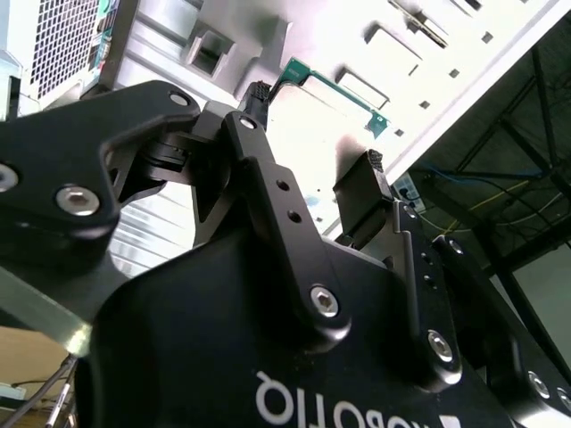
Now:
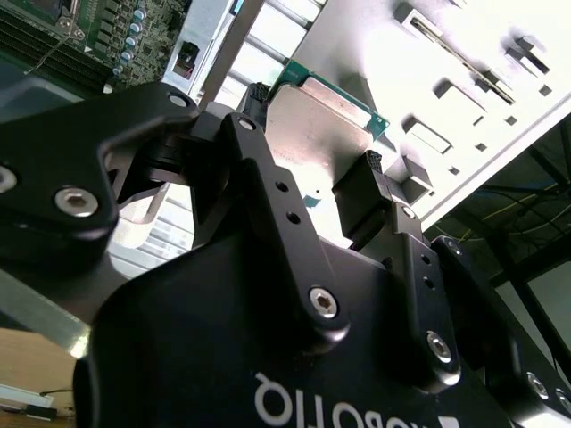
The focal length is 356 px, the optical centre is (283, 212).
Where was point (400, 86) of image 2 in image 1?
[326, 31]
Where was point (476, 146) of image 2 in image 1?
[419, 103]
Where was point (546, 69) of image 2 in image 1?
[478, 5]
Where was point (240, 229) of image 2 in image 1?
on the gripper
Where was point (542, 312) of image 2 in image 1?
[527, 303]
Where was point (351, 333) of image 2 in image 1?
on the gripper
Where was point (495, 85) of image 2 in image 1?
[425, 25]
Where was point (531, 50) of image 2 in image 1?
out of view
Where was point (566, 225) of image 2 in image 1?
[554, 215]
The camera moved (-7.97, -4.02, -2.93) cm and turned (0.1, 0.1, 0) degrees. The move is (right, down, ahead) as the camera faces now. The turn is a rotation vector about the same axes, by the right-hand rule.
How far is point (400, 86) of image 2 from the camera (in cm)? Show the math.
In image 1: (326, 31)
Lens distortion: small
Corrected for the turn = (326, 31) rotated by (-0.1, -0.1, 0) degrees = (325, 32)
Parallax in x = 325 − 400 = -75 px
Pixels from centre = 325 − 283 = 42 px
Depth = (focal length × move right − pixels from centre × move ahead) / parallax = (356 × (-7.97) − 42 × (-2.93)) / (-75) = (-2837.32 − (-123.06)) / (-75) = -2714.26 / (-75) = 36.2 cm
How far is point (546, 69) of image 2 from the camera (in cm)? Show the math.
In image 1: (478, 5)
Lens distortion: small
Corrected for the turn = (478, 5) rotated by (-0.1, -0.1, 0) degrees = (477, 6)
Parallax in x = 477 − 546 = -69 px
Pixels from centre = 477 − 283 = 194 px
Depth = (focal length × move right − pixels from centre × move ahead) / parallax = (356 × (-7.97) − 194 × (-2.93)) / (-69) = (-2837.32 − (-568.42)) / (-69) = -2268.9 / (-69) = 32.9 cm
